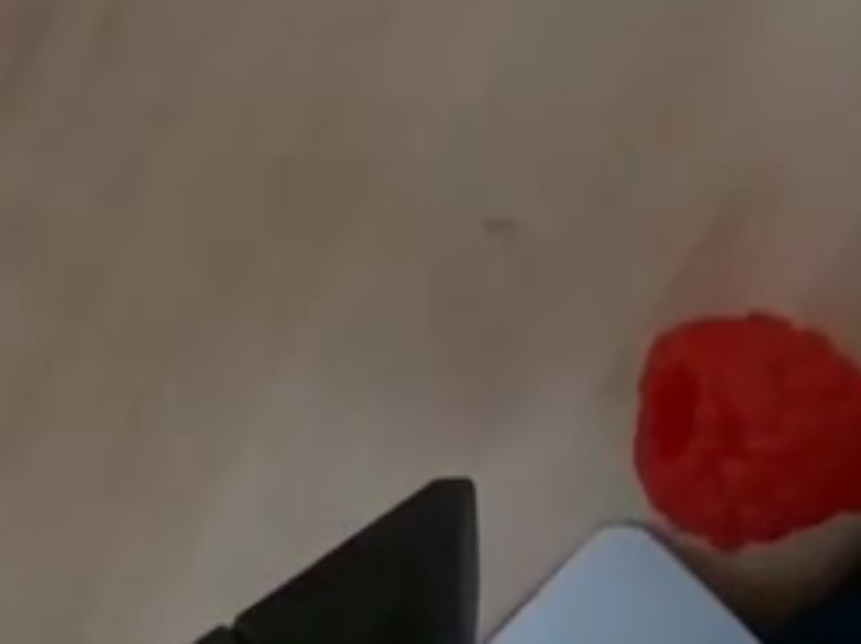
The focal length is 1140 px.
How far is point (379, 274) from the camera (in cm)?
12.5
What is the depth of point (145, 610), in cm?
13.8
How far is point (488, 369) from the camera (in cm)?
12.9
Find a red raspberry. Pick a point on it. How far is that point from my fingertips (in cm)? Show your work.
Where the fingertips would meet: at (708, 545), depth ≈ 11.0 cm
Red raspberry: at (771, 435), depth ≈ 11.7 cm
Ahead = object depth - fingertip depth = 11.7 - 11.0 = 0.7 cm
Right of the fingertips ≈ 0.7 cm
Down from the fingertips ≈ -1.0 cm
Distance = √(ahead² + right² + down²) = √(0.7² + 0.7² + (-1.0)²) = 1.4 cm
